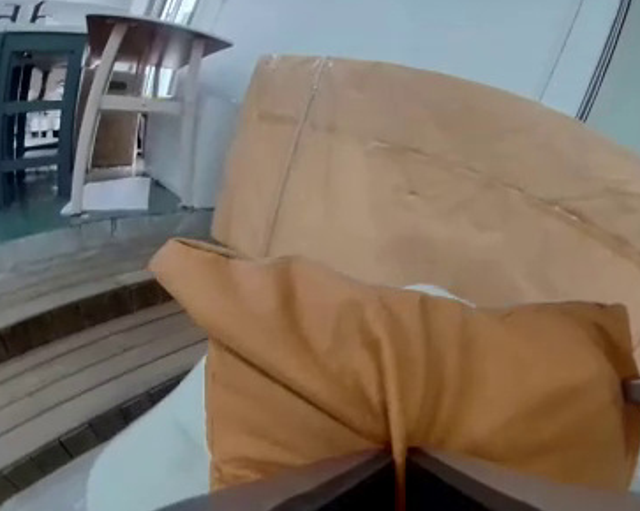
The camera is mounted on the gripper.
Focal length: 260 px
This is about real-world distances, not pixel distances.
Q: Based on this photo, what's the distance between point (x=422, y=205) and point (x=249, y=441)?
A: roughly 71.6 cm
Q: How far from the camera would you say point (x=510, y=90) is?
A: roughly 55.6 cm
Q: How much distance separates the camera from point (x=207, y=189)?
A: roughly 129.5 cm
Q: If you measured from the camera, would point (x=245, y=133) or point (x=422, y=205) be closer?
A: point (x=422, y=205)
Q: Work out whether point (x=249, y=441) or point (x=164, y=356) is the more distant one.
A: point (x=164, y=356)
